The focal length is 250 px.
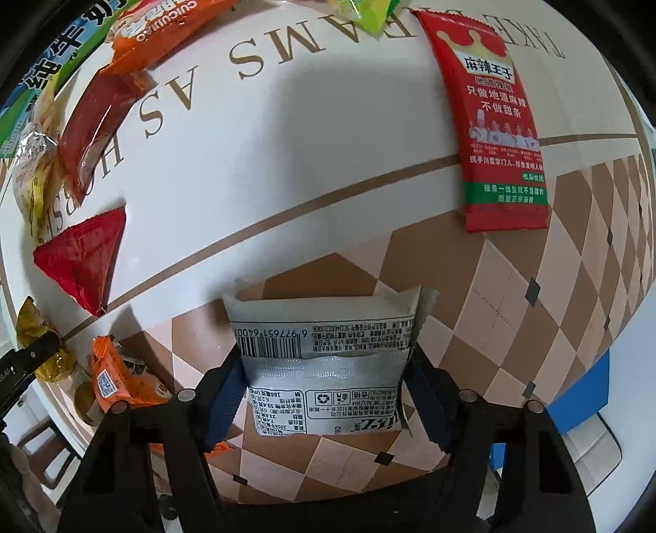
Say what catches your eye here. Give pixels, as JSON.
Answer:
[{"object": "long red plastic snack sachet", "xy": [492, 123]}, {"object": "grey-white printed snack pouch", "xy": [324, 361]}]

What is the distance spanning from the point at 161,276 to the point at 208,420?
9.0cm

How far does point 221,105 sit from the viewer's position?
100 millimetres

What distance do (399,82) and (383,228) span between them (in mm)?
80

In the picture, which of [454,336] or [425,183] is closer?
[425,183]

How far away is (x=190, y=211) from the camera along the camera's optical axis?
0.113 m

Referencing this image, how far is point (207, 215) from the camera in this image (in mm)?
114

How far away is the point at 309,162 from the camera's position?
0.361 feet

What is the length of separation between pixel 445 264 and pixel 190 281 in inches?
5.27

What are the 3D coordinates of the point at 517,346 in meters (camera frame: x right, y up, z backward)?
(0.133, -0.047, -0.134)

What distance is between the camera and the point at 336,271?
12.1cm

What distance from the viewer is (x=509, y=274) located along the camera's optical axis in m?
0.123

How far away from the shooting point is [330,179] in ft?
0.367

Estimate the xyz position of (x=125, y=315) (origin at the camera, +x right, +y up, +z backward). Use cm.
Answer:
(-12.8, -2.3, -12.3)

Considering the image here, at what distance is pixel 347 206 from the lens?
0.376 ft

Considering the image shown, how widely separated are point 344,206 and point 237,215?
0.169 ft
